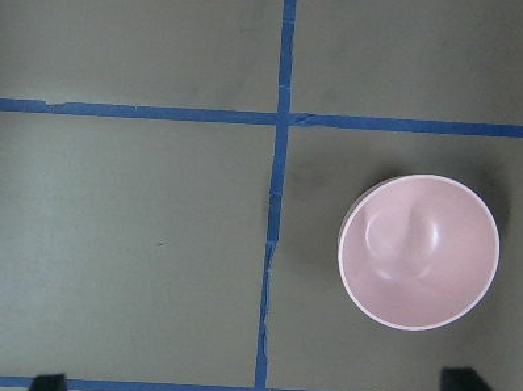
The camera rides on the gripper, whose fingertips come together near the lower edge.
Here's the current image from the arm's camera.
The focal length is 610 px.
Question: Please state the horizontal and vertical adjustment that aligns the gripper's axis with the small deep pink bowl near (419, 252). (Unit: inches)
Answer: 6.3 in to the right, 1.9 in down

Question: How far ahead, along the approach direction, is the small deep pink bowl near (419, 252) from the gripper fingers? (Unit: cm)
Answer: approx. 33.2 cm

